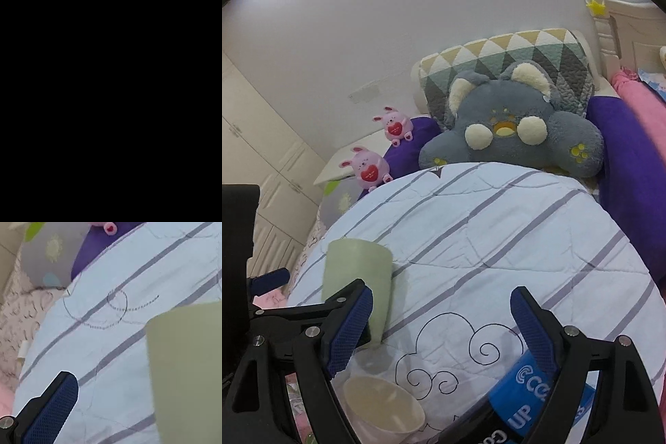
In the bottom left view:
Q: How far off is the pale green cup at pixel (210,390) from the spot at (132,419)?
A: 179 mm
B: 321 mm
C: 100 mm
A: C
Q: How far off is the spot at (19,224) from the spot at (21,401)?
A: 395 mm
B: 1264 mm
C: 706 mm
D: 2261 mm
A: B
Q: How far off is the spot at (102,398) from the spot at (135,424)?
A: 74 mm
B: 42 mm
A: B
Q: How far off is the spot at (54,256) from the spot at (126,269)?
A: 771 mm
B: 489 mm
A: A
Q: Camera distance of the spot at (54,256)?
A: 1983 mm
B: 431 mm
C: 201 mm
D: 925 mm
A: D
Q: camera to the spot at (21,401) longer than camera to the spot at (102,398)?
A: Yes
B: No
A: A
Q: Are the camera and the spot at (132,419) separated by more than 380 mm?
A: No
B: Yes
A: A
